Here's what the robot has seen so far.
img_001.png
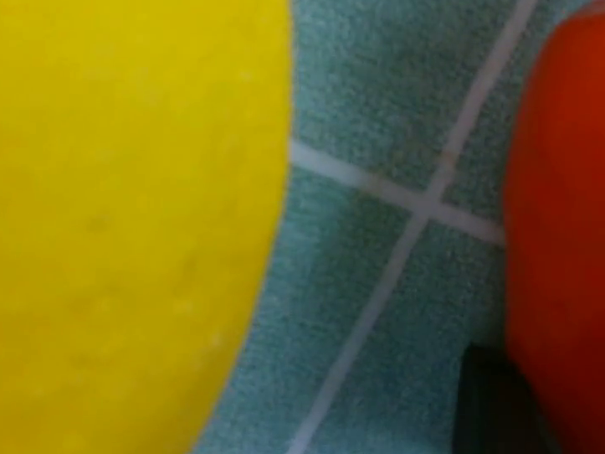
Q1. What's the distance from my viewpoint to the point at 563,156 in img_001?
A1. About 85 millimeters

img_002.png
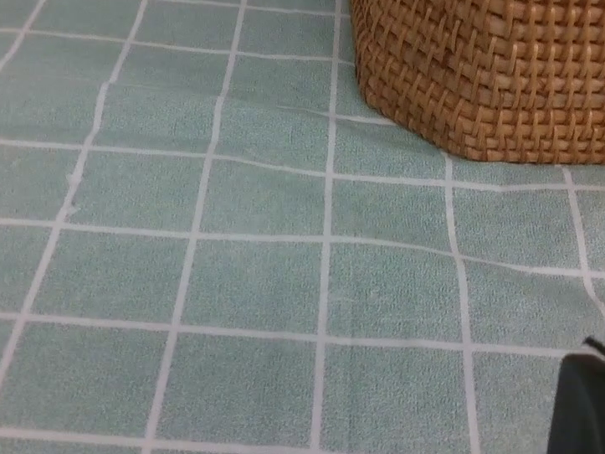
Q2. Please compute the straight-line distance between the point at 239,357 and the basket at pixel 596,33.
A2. About 167 millimeters

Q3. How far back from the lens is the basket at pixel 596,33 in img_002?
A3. About 265 millimeters

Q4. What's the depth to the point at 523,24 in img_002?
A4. About 263 millimeters

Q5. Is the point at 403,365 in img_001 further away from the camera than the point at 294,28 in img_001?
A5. Yes

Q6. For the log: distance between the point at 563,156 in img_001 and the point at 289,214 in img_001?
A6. About 35 millimeters

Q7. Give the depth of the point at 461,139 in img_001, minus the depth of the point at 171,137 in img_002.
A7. -205 millimeters

